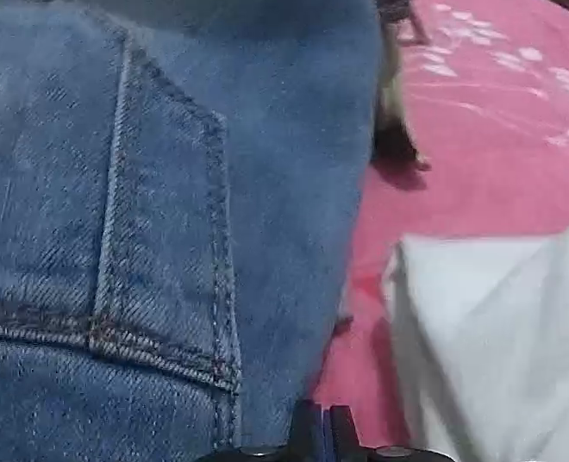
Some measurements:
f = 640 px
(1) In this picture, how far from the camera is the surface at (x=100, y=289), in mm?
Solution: Somewhere near 116 mm.
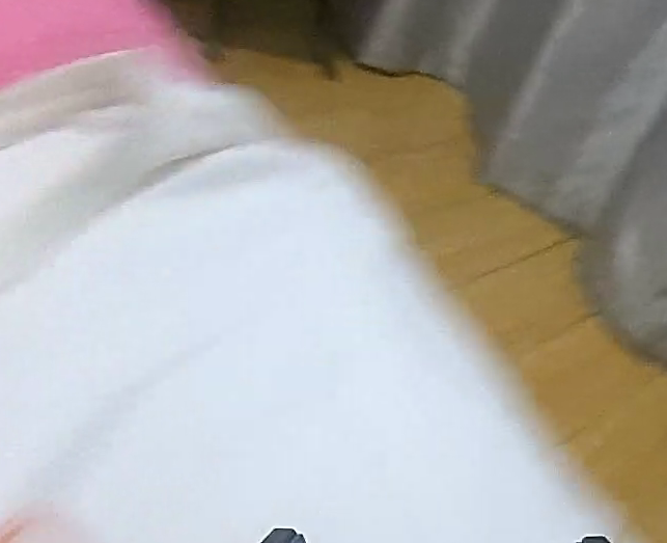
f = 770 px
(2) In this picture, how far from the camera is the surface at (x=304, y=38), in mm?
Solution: Somewhere near 1403 mm.
